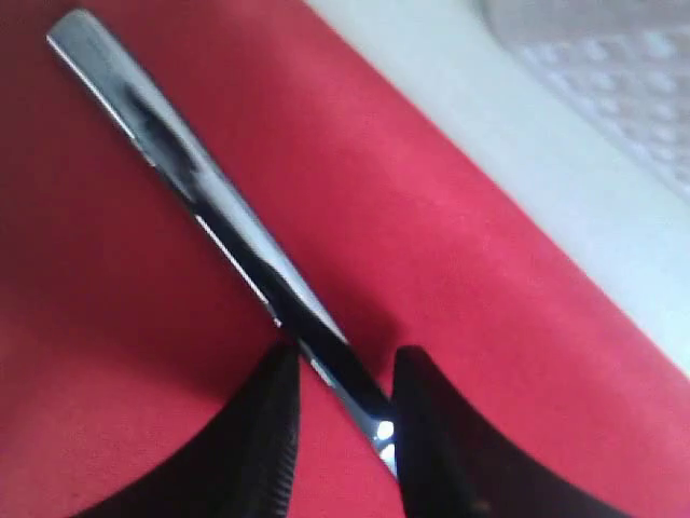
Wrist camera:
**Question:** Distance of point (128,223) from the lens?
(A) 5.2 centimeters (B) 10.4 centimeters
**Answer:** B

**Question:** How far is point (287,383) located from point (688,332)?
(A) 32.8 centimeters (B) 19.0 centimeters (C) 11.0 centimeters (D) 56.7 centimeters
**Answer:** C

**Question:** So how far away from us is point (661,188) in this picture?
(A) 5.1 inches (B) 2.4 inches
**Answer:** A

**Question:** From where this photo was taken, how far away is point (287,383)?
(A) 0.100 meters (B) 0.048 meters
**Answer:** A

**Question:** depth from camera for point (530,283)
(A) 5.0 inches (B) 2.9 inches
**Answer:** A

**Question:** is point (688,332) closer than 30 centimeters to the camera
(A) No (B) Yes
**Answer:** B

